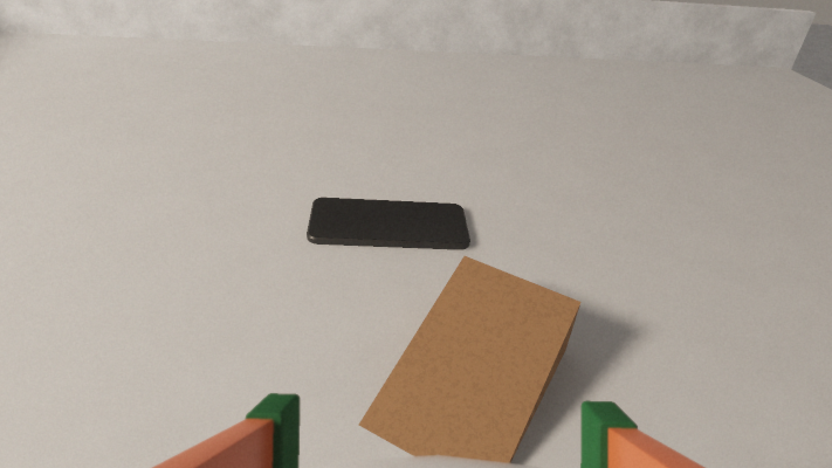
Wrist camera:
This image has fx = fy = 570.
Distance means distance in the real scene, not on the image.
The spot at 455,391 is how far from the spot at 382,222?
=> 226 millimeters
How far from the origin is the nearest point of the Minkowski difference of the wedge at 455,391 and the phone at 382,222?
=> 77 millimeters
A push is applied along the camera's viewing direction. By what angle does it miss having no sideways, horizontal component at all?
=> 56 degrees
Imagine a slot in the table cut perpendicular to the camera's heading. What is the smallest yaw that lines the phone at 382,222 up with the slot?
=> 3 degrees
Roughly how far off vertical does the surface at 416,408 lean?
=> 71 degrees
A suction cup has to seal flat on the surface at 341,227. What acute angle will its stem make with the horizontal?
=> 90 degrees
